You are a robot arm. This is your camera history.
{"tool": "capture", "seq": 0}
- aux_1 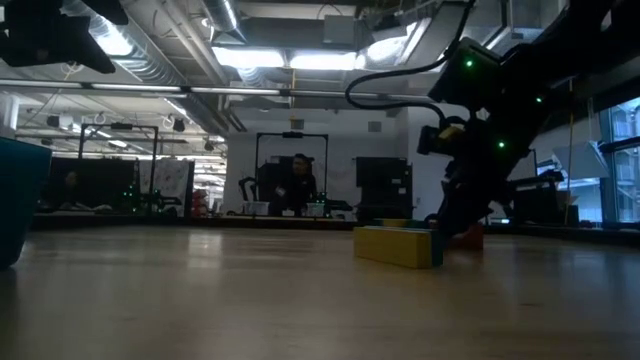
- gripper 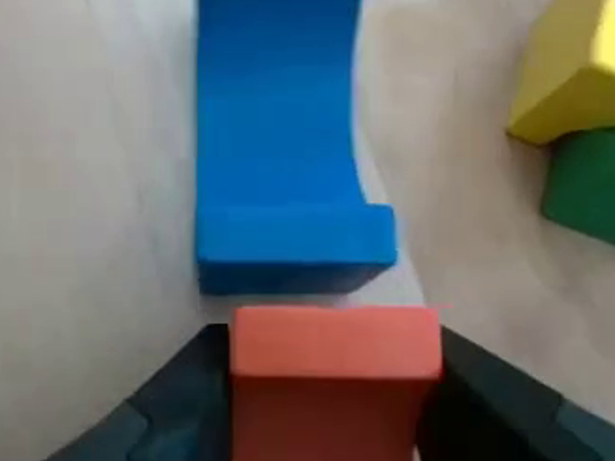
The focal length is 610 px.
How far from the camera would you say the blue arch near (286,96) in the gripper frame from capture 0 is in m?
Around 0.110 m
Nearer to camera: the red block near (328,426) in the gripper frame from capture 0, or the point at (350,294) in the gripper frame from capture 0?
The red block near (328,426) in the gripper frame from capture 0
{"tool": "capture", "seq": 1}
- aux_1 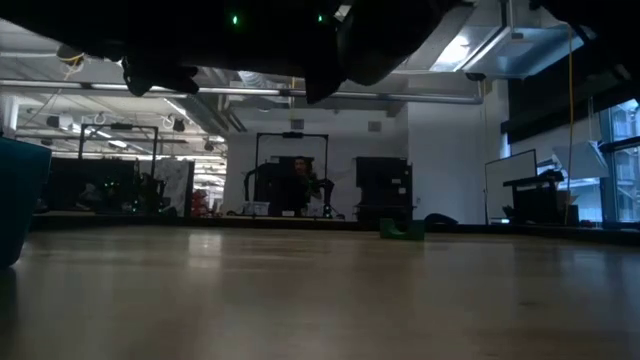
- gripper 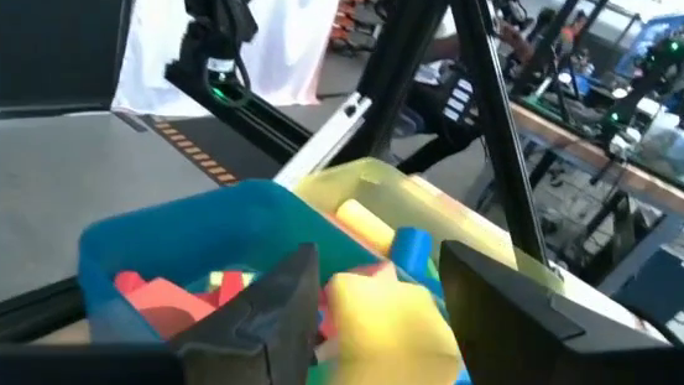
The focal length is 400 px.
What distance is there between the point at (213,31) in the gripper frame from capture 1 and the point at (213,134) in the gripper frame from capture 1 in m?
Around 1.988 m
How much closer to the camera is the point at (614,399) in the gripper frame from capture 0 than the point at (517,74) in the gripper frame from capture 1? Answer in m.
1.613 m
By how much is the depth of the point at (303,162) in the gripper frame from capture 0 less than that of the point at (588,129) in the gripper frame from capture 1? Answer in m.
1.427 m
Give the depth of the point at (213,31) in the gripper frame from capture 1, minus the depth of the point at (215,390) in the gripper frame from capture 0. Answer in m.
0.384 m
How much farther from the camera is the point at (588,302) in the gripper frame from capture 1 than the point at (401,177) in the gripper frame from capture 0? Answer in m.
0.317 m
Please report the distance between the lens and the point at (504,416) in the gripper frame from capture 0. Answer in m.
Around 0.071 m
